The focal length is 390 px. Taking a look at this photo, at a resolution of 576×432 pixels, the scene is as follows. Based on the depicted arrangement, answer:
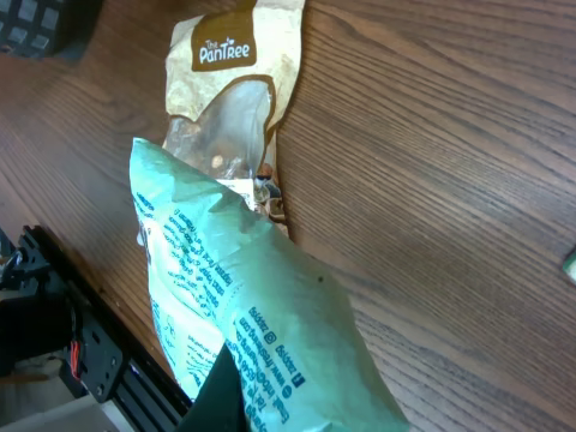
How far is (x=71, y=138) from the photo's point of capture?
0.490 meters

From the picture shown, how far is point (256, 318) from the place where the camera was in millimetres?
85

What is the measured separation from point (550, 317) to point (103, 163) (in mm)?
449

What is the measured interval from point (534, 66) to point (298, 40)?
16.6cm

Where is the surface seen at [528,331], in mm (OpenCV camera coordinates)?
(144, 69, 230)

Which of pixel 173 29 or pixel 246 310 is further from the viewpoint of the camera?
pixel 173 29

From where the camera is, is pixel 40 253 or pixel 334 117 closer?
pixel 334 117

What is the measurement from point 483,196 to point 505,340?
0.089 meters

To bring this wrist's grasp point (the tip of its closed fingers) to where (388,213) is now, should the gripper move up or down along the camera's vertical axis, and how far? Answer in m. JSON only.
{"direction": "up", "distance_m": 0.037}

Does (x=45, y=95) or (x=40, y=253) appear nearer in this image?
(x=40, y=253)

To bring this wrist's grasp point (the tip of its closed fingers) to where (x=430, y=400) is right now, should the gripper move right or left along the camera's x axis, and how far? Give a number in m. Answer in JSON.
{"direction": "right", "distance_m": 0.026}

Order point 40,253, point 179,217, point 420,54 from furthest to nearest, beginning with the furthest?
1. point 40,253
2. point 420,54
3. point 179,217

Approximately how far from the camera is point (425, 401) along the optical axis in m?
0.073

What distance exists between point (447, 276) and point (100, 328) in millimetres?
343

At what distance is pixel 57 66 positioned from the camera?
0.514 metres

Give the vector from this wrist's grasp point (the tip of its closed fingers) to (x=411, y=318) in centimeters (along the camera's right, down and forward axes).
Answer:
(8.4, 3.6, 17.1)

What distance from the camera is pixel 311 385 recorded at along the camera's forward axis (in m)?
0.076

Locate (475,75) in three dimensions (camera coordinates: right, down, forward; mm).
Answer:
(121, -91, 248)

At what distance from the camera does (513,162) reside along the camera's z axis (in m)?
0.236

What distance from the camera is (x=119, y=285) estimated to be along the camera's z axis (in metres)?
0.431

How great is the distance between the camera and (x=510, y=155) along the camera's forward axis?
0.237m

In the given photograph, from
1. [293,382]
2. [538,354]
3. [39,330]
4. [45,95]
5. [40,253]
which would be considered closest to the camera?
[293,382]

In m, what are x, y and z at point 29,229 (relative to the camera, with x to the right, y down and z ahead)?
(-0.337, 0.018, 0.506)

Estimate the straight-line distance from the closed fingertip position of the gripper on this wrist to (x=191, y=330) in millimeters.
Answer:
30

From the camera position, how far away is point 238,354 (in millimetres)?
83

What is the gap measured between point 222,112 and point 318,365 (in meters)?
0.291

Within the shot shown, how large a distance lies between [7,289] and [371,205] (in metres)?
0.407
